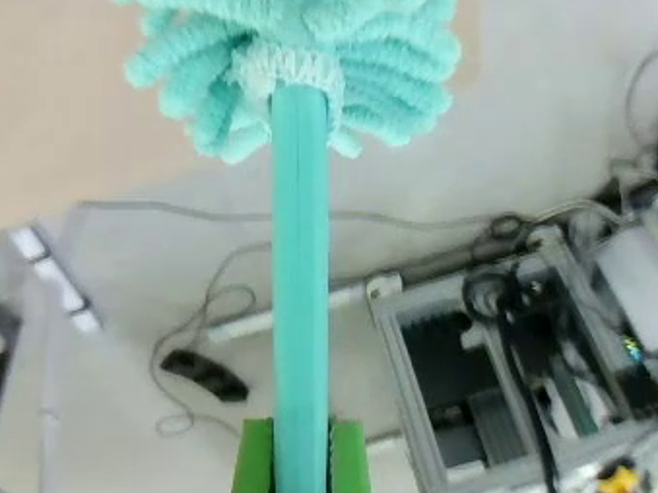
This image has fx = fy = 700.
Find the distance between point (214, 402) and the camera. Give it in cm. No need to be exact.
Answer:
about 243 cm
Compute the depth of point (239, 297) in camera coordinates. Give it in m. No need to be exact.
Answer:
about 2.06 m
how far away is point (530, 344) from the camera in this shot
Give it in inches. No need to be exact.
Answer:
about 75 in
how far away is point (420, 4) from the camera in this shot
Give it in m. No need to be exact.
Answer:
about 0.12 m
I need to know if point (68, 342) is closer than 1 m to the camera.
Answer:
no
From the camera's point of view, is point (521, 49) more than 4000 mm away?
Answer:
no
